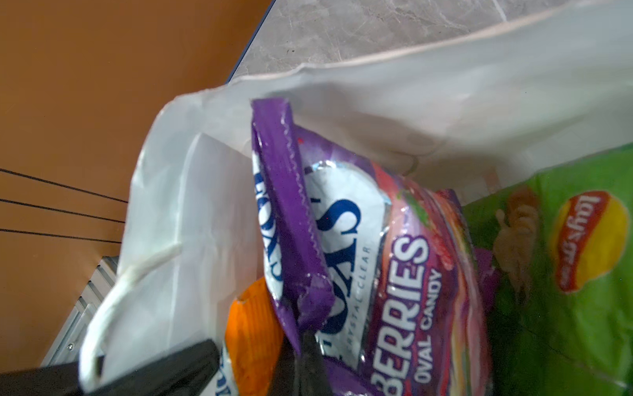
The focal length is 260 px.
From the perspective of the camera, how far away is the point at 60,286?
15.85 inches

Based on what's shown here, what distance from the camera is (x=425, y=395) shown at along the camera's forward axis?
3.57 inches

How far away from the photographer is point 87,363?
6.3 cm

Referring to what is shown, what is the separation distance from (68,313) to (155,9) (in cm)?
48.8

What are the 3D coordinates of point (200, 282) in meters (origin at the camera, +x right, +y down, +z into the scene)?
(-0.040, 0.027, 0.089)

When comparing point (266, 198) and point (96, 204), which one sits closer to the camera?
point (266, 198)

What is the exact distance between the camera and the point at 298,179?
7.5 centimetres

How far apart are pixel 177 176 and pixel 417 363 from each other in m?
0.096

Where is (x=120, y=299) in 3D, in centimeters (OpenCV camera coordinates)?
(-5.1, 2.4, 6.5)

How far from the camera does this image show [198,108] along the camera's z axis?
0.075 meters

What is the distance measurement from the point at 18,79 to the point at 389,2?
1.575ft

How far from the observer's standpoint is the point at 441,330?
0.097 meters

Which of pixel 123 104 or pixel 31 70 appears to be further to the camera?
pixel 123 104

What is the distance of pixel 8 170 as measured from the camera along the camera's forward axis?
0.971 feet

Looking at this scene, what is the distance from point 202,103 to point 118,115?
1.320ft

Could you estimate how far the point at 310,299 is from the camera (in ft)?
0.269

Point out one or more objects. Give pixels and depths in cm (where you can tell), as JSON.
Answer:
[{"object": "purple packet", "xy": [400, 283], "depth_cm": 8.7}, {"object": "green packet", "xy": [583, 291]}, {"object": "orange packet", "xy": [253, 333], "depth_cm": 8.2}]

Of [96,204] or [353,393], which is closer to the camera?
[353,393]
